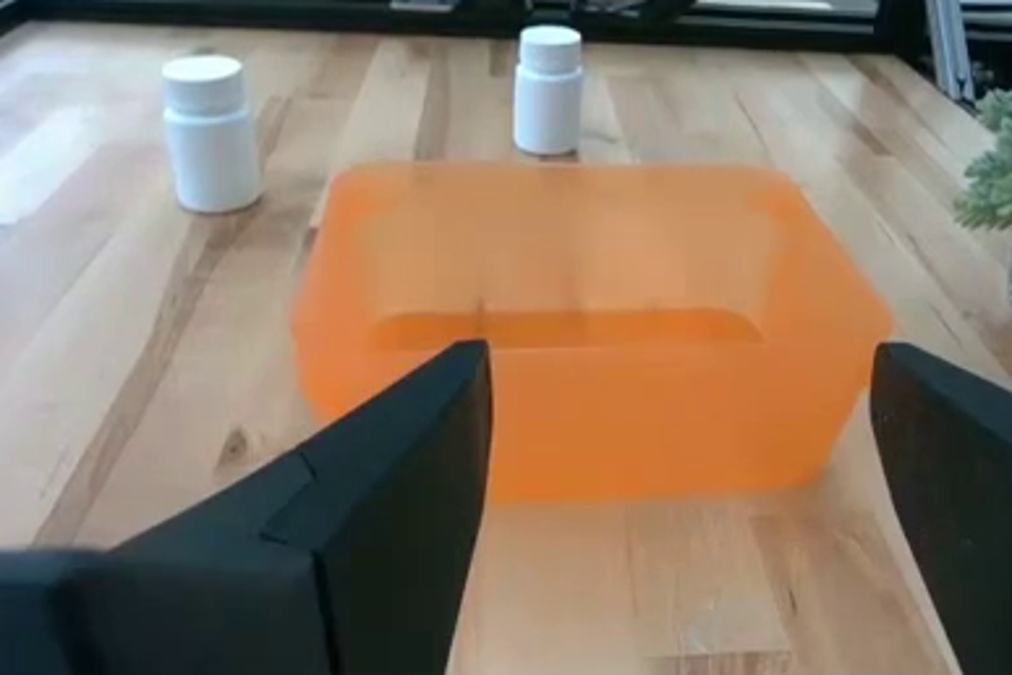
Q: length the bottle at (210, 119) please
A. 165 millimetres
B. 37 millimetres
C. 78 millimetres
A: C
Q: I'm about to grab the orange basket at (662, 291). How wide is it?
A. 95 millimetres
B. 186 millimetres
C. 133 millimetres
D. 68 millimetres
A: B
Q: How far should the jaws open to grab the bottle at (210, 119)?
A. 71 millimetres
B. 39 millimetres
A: B
